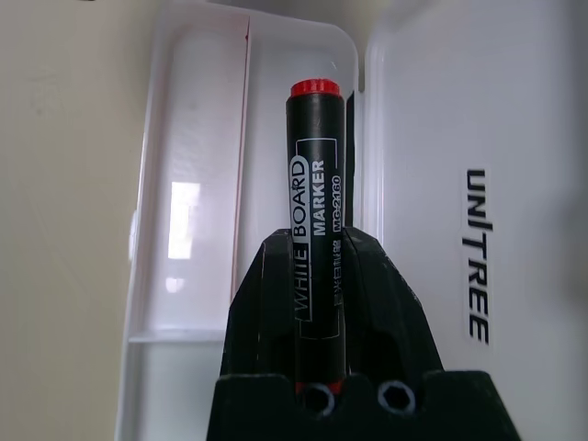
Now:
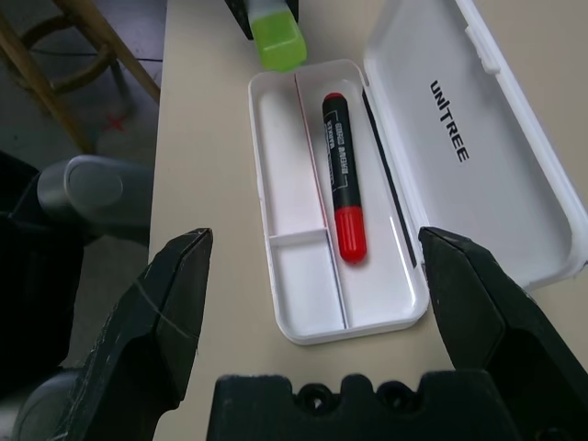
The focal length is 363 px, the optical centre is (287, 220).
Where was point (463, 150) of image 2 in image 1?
[483, 323]
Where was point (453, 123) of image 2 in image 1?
[483, 267]
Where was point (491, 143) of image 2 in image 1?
[543, 369]
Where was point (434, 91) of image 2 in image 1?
[470, 185]
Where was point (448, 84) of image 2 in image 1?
[505, 196]
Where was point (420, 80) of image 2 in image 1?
[453, 145]
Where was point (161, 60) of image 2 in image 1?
out of view
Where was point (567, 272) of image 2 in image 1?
out of view
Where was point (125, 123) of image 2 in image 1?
out of view
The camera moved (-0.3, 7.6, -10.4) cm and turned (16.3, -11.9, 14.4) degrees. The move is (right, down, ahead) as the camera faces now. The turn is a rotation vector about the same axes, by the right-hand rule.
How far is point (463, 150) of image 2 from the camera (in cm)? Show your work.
In image 1: (483, 323)
Lens distortion: small
Corrected for the turn = (483, 323) rotated by (-16.3, 11.9, -14.4) degrees = (672, 394)
Parallax in y = 394 - 150 = 244 px
Pixels from centre = 394 - 220 = 174 px
Depth = (focal length · move down - pixels from centre · move ahead) / parallax = (363 · 7.6 - 174 · (-10.4)) / 244 = (2758.8 - (-1809.6)) / 244 = 4568.4 / 244 = 18.7 cm
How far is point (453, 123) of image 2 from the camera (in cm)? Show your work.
In image 1: (483, 267)
Lens distortion: small
Corrected for the turn = (483, 267) rotated by (-16.3, 11.9, -14.4) degrees = (635, 320)
Parallax in y = 320 - 123 = 197 px
Pixels from centre = 320 - 220 = 100 px
Depth = (focal length · move down - pixels from centre · move ahead) / parallax = (363 · 7.6 - 100 · (-10.4)) / 197 = (2758.8 - (-1040)) / 197 = 3798.8 / 197 = 19.3 cm
